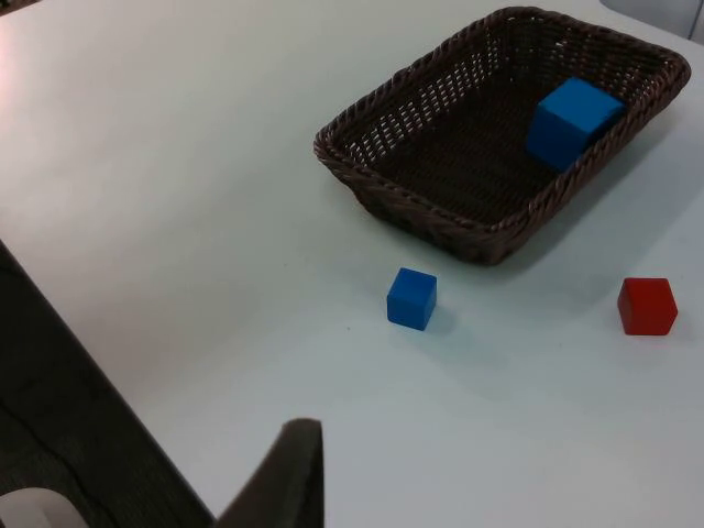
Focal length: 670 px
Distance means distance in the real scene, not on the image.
[request] What distance separates pixel (149,464) from pixel (540,510)?
[reply] 98.1 cm.
[request] What distance is pixel (340,266) from the camera at?
[reply] 52.4 cm.
[request] Range to pixel (575,395)?
[reply] 43.8 cm.
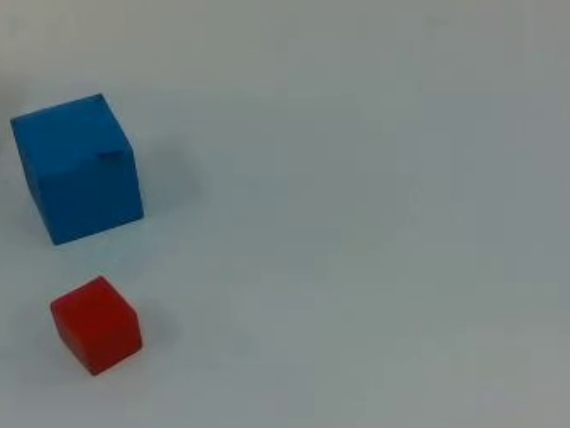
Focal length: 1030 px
[request] What distance separates pixel (264,229) from pixel (337,296)?
[reply] 6.0 cm.
[request] What distance is pixel (190,27) from the camera at?
[reply] 66.6 cm.
[request] Range to pixel (481,63)?
[reply] 63.8 cm.
